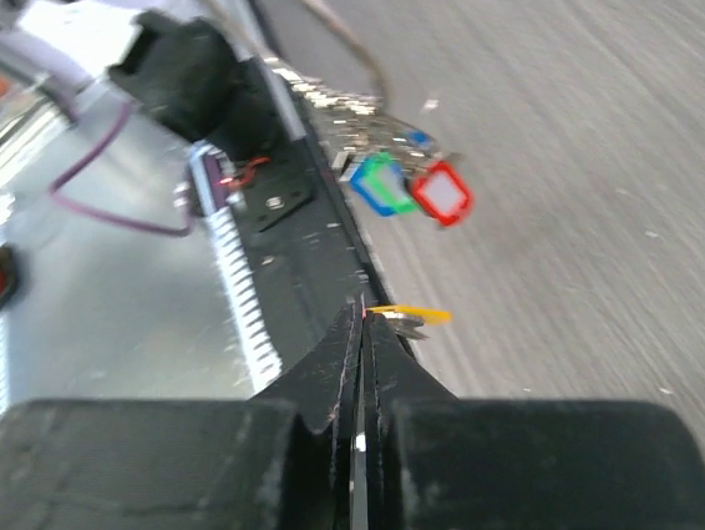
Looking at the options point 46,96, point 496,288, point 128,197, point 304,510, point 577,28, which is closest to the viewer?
point 304,510

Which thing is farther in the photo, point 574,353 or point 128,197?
point 128,197

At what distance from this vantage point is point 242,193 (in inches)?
18.47

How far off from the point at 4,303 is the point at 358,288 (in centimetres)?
50.9

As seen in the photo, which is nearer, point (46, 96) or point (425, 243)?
point (425, 243)

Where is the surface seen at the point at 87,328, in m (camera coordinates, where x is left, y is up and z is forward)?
(0.288, -0.069, 0.540)

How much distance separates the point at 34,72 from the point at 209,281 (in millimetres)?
425

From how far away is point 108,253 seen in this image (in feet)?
1.834

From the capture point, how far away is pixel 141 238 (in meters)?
0.538

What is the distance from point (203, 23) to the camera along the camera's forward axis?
0.369m

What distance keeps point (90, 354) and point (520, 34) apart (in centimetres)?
51.6

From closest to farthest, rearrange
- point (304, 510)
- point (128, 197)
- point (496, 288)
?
point (304, 510) < point (496, 288) < point (128, 197)

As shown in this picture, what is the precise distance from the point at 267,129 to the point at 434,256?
204 mm

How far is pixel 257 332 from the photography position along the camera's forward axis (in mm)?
423

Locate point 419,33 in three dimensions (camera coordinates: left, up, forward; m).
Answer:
(-0.059, 0.206, 0.428)

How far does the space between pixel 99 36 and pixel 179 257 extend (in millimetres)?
208

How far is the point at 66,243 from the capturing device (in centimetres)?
60.6

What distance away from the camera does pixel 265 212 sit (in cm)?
44.8

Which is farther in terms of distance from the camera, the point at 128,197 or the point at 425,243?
the point at 128,197

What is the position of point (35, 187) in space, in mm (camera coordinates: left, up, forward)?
(437, 107, 682)

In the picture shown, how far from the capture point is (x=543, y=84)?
0.356 metres

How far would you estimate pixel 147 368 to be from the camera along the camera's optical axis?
0.477 metres

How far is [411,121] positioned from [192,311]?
10.51 inches
